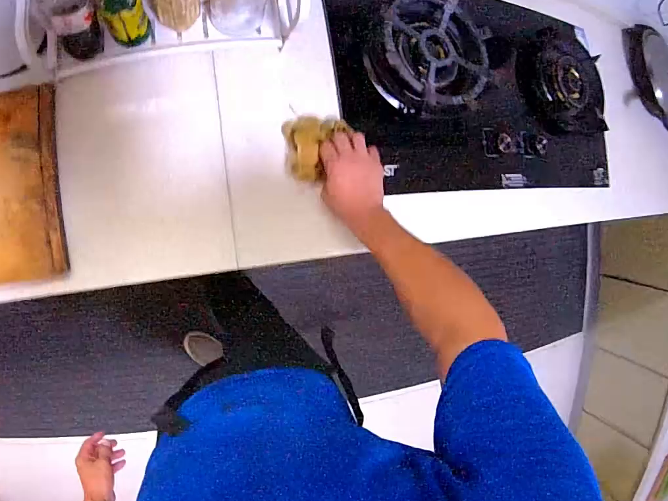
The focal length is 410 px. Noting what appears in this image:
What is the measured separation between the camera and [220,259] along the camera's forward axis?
0.62 meters

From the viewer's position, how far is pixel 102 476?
483 mm

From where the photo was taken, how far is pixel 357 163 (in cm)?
58.7

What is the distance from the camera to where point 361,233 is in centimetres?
55.1

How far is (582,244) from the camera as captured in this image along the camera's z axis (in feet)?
6.35

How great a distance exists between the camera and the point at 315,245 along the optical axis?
2.175 feet

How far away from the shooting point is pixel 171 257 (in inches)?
23.21

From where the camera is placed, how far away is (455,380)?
32.0 centimetres

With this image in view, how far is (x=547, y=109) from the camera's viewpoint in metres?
0.77
